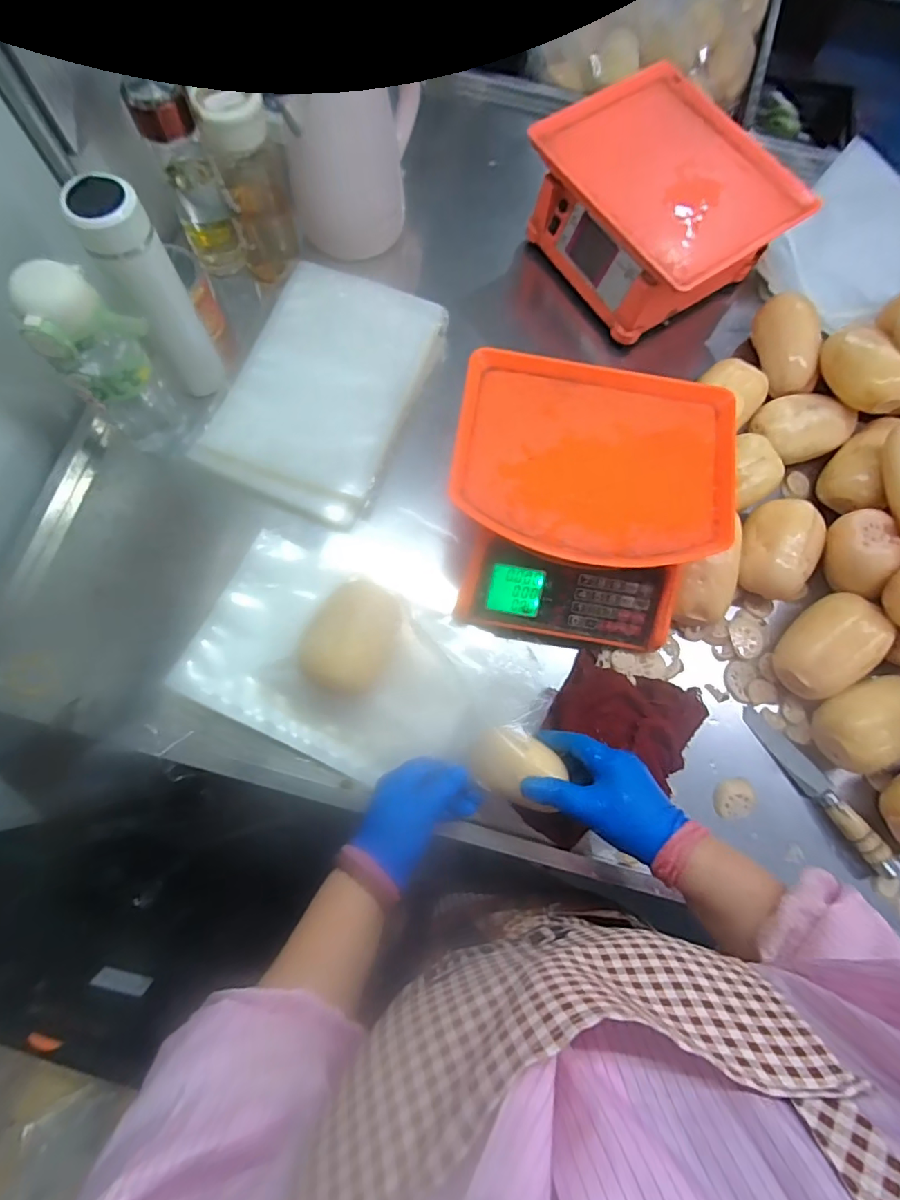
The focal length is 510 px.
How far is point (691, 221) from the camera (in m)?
0.62
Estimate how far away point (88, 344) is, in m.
0.51
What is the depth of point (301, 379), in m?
0.63
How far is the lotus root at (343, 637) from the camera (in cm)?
53.3
